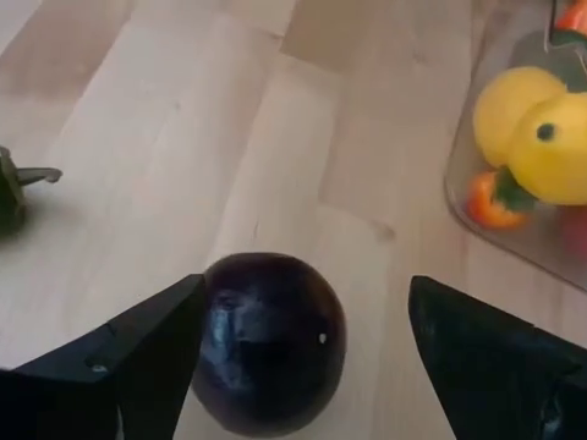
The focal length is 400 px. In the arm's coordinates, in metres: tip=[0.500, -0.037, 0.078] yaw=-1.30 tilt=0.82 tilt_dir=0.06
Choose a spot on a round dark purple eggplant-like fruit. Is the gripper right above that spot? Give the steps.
Round dark purple eggplant-like fruit: pixel (270, 336)
Where the gripper would land: (288, 315)
Offset right in the image ≈ -0.005 m
Offset up in the image ≈ -0.008 m
Image right, in the arm's axes = (cos(yaw), sin(yaw)) = (cos(-1.30), sin(-1.30)) = (0.267, -0.964)
Image up, in the arm's axes = (-sin(yaw), cos(yaw)) = (0.964, 0.267)
Move = offset right × image right + offset up × image up = -0.005 × (0.267, -0.964) + (-0.008) × (0.964, 0.267) = (-0.009, 0.003) m
New position = tip + move = (0.500, -0.037) + (-0.009, 0.003) = (0.491, -0.034) m
Length of the move = √((-0.009)² + 0.003²) = 0.009 m
Lined up (within 0.02 m)? 0.009 < 0.02, so yes
